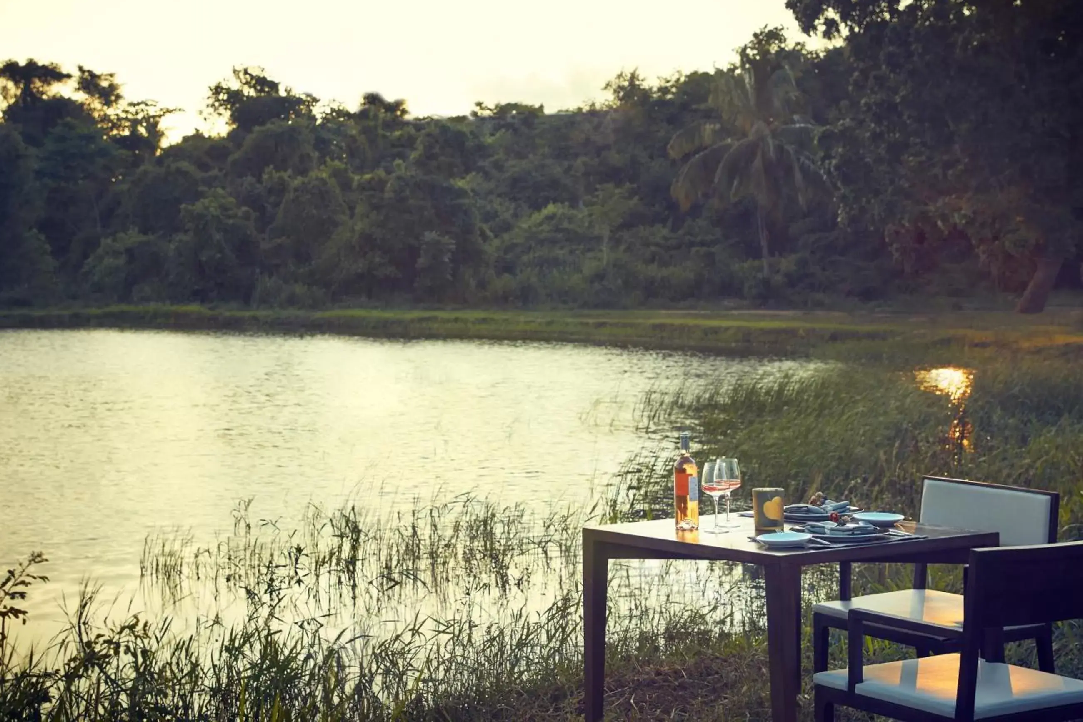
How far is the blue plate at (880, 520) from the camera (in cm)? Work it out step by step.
Opposite edges: (851, 518), (904, 518)
Actual span ≈ 15.5 cm
Span in pixels = 904 − 851 = 53 px
Focal length ≈ 1440 px
Distance from the camera = focal length × actual span / span in pixels = 1440 × 15.5 / 53 = 421.1 cm
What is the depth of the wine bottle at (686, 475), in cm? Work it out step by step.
Opposite edges: (686, 431), (686, 531)
Actual span ≈ 29.5 cm
Span in pixels = 531 − 431 = 100 px
Distance from the camera = focal length × actual span / span in pixels = 1440 × 29.5 / 100 = 424.8 cm
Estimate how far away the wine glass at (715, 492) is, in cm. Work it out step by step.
Opposite edges: (709, 460), (720, 533)
Actual span ≈ 22.0 cm
Span in pixels = √((720 − 709)² + (533 − 460)²) = 74 px
Distance from the camera = focal length × actual span / span in pixels = 1440 × 22.0 / 74 = 428.1 cm
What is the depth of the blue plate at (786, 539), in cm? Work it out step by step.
Opposite edges: (754, 540), (812, 536)
Actual span ≈ 16.0 cm
Span in pixels = √((812 − 754)² + (540 − 536)²) = 58 px
Distance from the camera = focal length × actual span / span in pixels = 1440 × 16.0 / 58 = 397.2 cm
